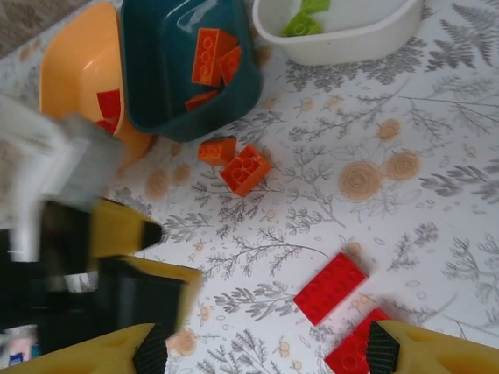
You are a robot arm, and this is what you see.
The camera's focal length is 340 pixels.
Shift the hand to face the orange lego seen at 216,43: how much over and up or down, in centimetres? A rough figure will do. -> Left: 5 cm, then up: 8 cm.
Fingertips to the small orange plastic brick seen at 245,172: how far, in centimetres? A rough figure will do. -> 29 cm.
How much more must the gripper move forward for its fingers to be level with the orange lego seen at 216,43, in centimetres? A rough figure will do. -> 38 cm.
How far in front of the tool tip does the red plastic brick seen at 340,277 sit along the gripper's axis, ignoring sideways offset, in centimetres? A rough figure will do. -> 18 cm.
Which side would I find the red plastic brick seen at 340,277 on relative to my fingers, left or right? -> Right.
